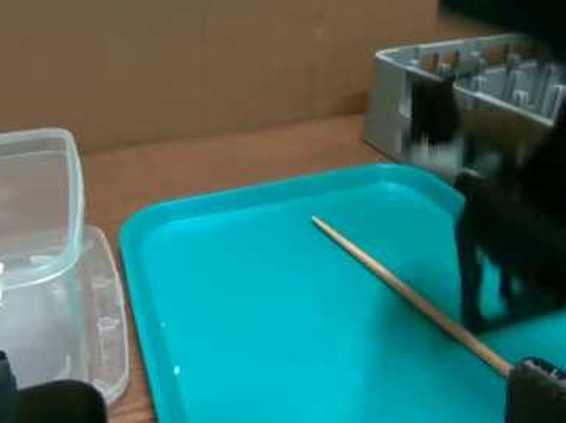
- How far does the arm still need to advance before the fingertips are even with the thin wooden chopstick? (Unit: cm)
- ~24.7 centimetres
- How far to the side of the end effector does the thin wooden chopstick lie? (Unit: cm)
- Right: 9.5 centimetres
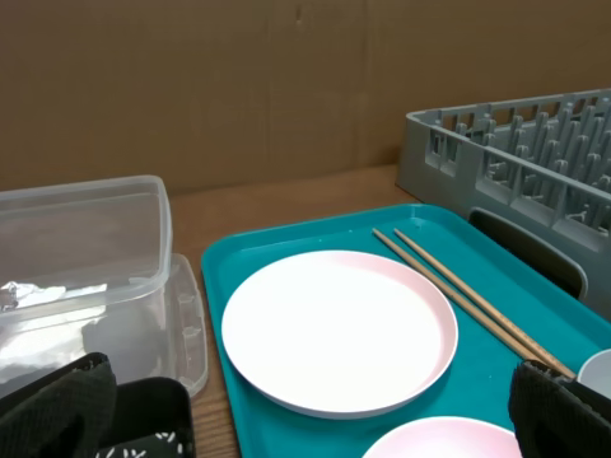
- How far does the arm still need to advance before the fingertips are even with the thin wooden chopstick located at (479, 299)? (Unit: cm)
- ~23.8 centimetres
- How far to the side of the end effector does the plate located at (340, 323) lie? (Unit: cm)
- Right: 2.2 centimetres
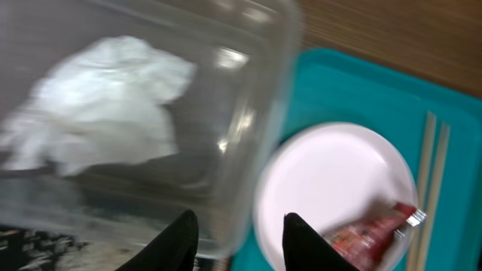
- How far does the arm still need to advance before the fingertips are even with the red sauce packet? (Unit: cm)
- ~12.1 centimetres
- How far to the side of the end effector does the red sauce packet lie? (Unit: cm)
- Right: 13.2 centimetres
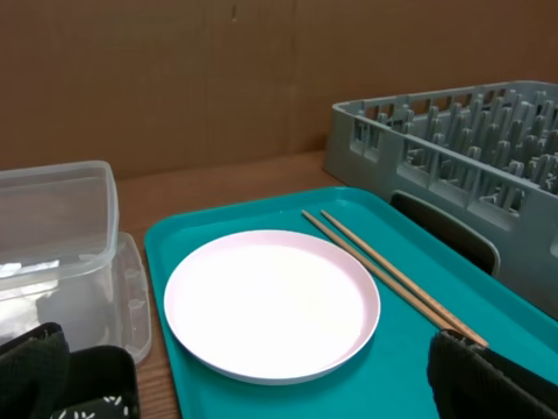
- How far does the arm still need to advance before the fingertips are even with the thin wooden chopstick located at (420, 292)? (Unit: cm)
- ~21.2 centimetres
- How far to the side of the end effector does the plate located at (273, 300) lie? (Unit: cm)
- Right: 2.2 centimetres
